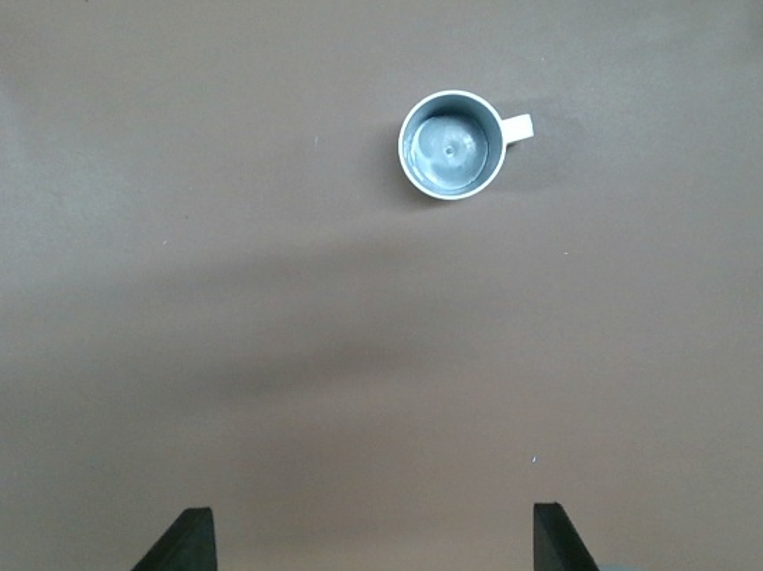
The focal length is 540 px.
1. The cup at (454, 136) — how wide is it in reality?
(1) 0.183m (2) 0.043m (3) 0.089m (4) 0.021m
3
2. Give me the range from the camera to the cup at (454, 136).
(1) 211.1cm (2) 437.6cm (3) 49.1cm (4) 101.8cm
3
